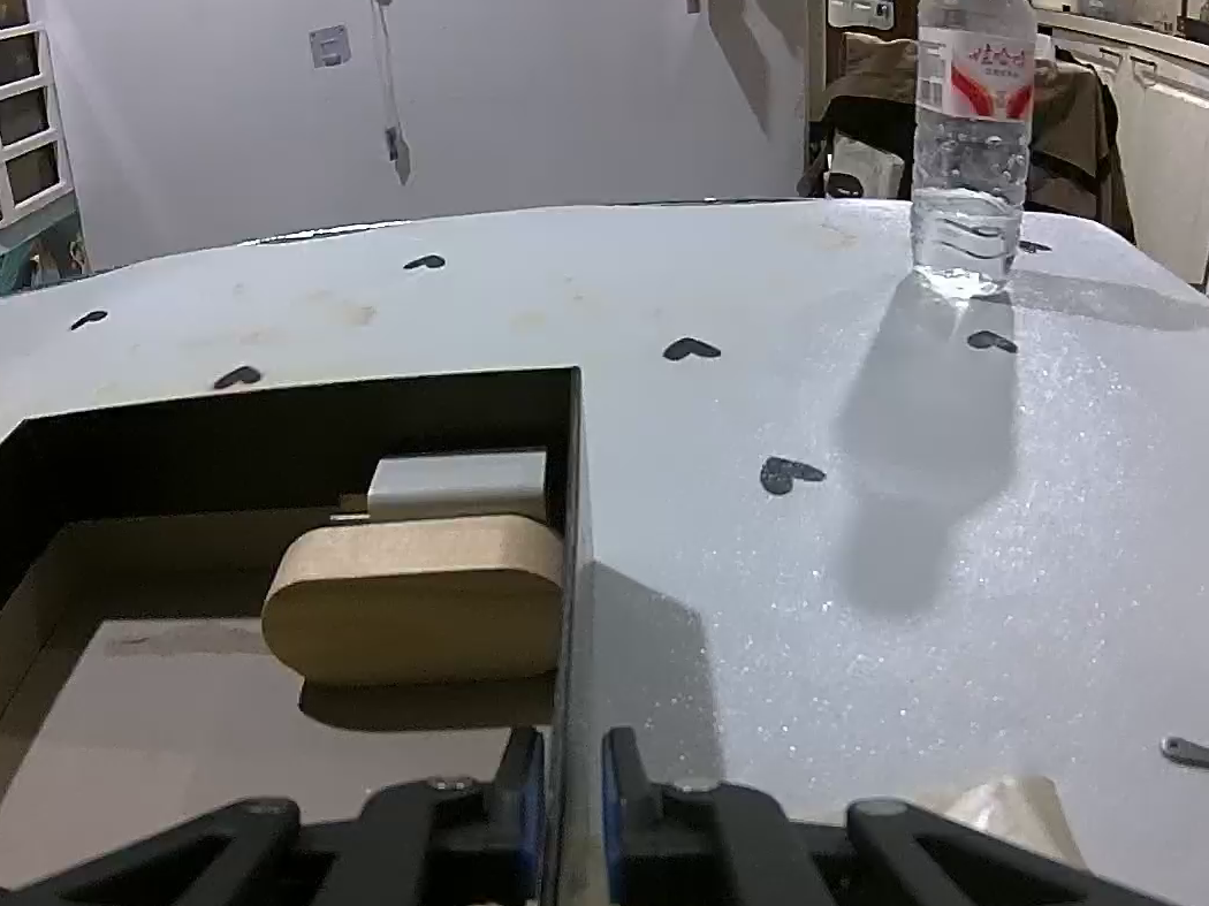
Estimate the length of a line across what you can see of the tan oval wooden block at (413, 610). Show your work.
Physical size ~ 4.6 cm
Endpoints: (408, 520), (418, 686)
Apparent size = sqrt((418 - 408)**2 + (686 - 520)**2) = 166 px
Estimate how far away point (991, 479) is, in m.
0.300
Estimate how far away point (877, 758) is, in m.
0.205
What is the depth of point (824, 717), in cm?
21.7
